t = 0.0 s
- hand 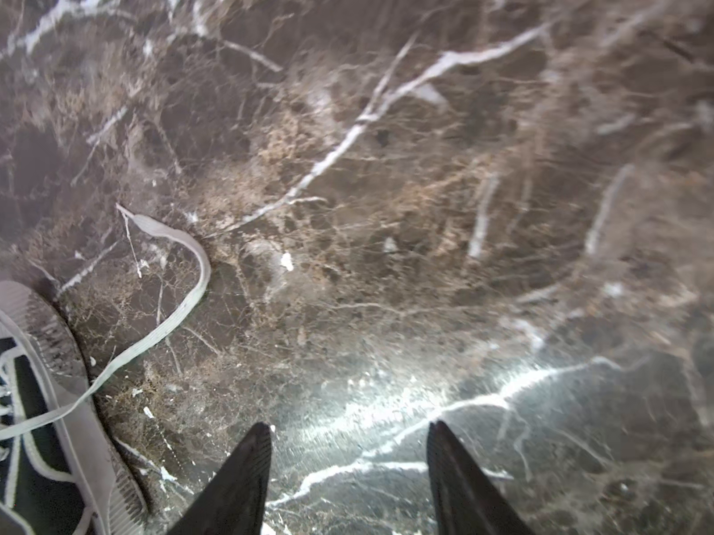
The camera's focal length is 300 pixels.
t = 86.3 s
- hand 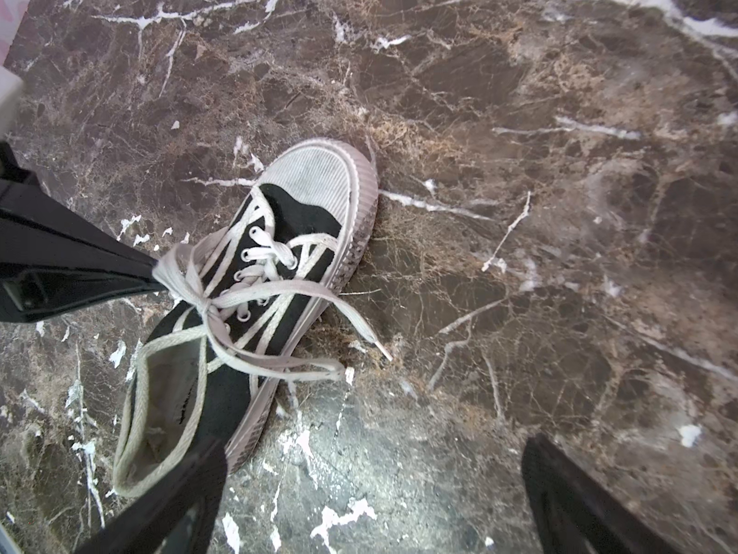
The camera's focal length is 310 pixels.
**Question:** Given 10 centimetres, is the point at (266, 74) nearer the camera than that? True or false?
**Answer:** false

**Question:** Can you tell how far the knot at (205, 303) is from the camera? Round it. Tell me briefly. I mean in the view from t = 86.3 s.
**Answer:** Roughly 19 centimetres.

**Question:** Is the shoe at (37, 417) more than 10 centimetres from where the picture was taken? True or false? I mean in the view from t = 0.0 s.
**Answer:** true

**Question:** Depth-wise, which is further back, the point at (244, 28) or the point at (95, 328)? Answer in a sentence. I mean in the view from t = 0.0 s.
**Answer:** The point at (95, 328) is the more distant one.

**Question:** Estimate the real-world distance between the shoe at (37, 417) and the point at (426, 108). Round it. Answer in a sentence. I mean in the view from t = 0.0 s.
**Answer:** The distance is about 34 centimetres.

